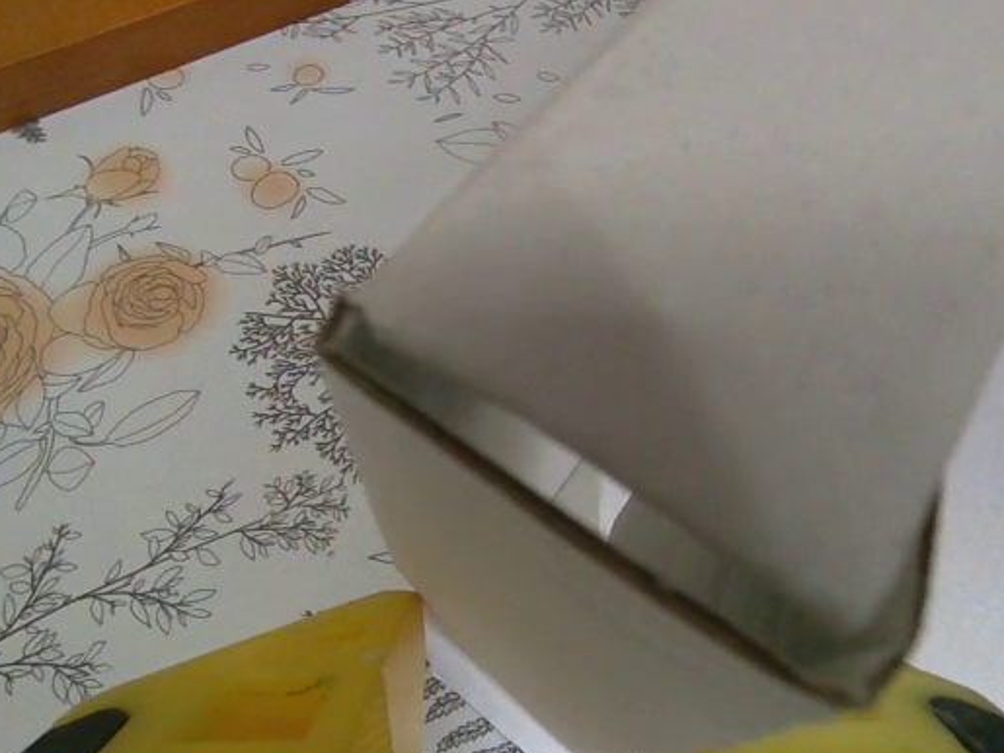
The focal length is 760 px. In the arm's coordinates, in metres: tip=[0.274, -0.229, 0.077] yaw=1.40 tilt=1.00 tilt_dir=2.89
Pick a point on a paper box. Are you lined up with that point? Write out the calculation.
Paper box: at (732, 279)
Where the gripper would land if lowered straight down: (526, 622)
Error right in the picture ≈ 0.007 m
Error up in the picture ≈ 0.010 m
Picture right, in the arm's axes = (cos(yaw), sin(yaw)) = (cos(1.40), sin(1.40)) = (0.170, 0.985)
Picture up, in the arm's axes = (-sin(yaw), cos(yaw)) = (-0.985, 0.170)
Move = error right · picture right + error up · picture up = 0.007 · (0.170, 0.985) + 0.010 · (-0.985, 0.170) = (-0.009, 0.009) m
Goal = tip + move = (0.274, -0.229) + (-0.009, 0.009) = (0.265, -0.220) m
Length of the move = √((-0.009)² + 0.009²) = 0.013 m
Lined up (within 0.02 m)? 0.013 < 0.02, so yes
